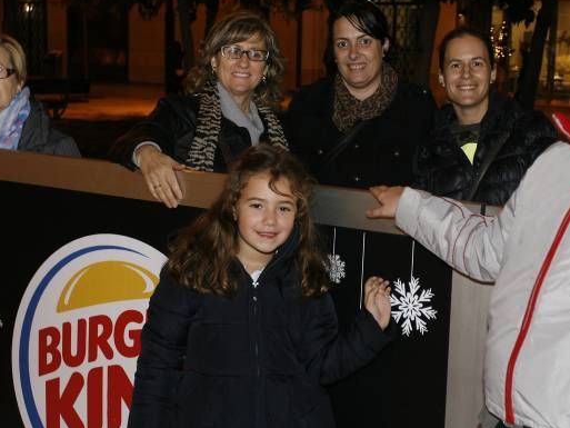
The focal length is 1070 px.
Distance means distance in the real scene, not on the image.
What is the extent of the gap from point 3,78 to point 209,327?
1.67 meters

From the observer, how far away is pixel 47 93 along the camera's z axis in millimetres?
27995

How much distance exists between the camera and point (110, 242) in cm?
380

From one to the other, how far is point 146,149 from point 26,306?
2.92 feet

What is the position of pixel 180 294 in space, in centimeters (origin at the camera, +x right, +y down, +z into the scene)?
(-30, 23, 313)

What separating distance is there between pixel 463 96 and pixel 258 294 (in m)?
1.18

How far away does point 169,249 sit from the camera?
11.8ft

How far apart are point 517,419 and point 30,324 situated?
7.28ft

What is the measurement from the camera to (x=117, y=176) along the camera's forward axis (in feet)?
12.3

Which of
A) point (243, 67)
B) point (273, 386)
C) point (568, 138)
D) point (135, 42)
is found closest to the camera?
point (568, 138)

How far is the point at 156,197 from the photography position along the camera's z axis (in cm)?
359

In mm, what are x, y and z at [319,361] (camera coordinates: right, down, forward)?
(102, 436, 3143)

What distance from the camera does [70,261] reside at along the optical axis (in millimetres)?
3916

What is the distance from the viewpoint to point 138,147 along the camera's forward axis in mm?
3591

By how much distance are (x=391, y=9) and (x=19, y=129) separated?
21733mm

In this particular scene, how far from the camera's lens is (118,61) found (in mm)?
45943

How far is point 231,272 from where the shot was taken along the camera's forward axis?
122 inches

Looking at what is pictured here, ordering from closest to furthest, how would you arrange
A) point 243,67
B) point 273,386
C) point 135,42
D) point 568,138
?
point 568,138, point 273,386, point 243,67, point 135,42

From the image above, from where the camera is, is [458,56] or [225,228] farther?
[458,56]

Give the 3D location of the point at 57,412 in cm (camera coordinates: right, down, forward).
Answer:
(-84, 73, 398)

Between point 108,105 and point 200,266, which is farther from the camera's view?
point 108,105

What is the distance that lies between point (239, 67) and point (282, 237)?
35.9 inches

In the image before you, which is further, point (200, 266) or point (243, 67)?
point (243, 67)
